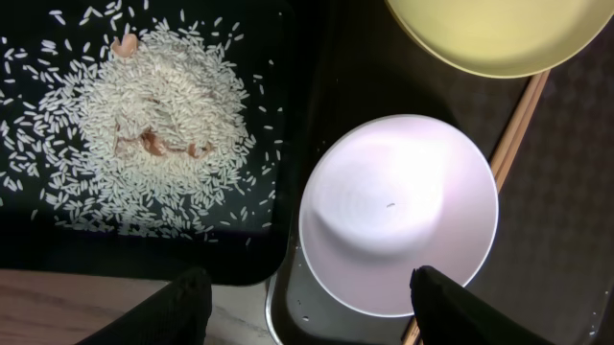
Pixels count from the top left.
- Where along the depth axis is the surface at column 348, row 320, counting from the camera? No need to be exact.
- That's 23 centimeters.
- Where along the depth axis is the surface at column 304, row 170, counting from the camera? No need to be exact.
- That's 21 centimeters.
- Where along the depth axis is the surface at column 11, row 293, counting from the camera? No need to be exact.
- That's 20 centimeters.
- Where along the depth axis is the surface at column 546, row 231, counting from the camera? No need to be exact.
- That's 25 centimeters.
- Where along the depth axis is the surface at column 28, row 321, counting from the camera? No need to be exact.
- That's 21 centimeters.
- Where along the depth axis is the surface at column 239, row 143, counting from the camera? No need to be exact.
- That's 21 centimeters.
